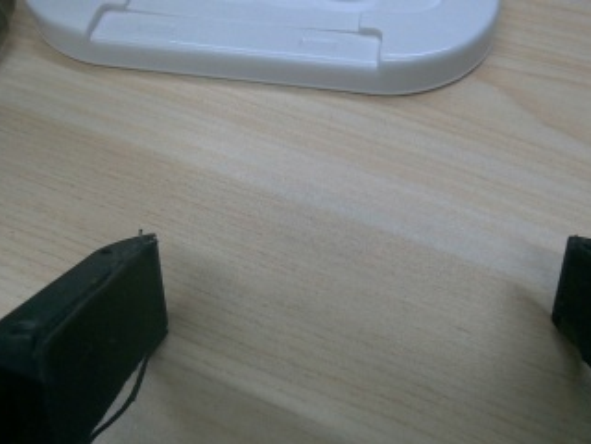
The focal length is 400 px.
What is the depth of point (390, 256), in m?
0.105
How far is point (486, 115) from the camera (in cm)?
12.7
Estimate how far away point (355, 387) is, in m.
0.091
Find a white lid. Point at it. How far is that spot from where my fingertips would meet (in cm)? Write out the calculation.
Where the fingertips would meet: at (354, 245), depth ≈ 11.2 cm
White lid: at (375, 47), depth ≈ 12.5 cm
Ahead = object depth − fingertip depth = 12.5 − 11.2 = 1.3 cm
Right of the fingertips ≈ 0.8 cm
Down from the fingertips ≈ -6.1 cm
Distance = √(ahead² + right² + down²) = √(1.3² + 0.8² + (-6.1)²) = 6.3 cm
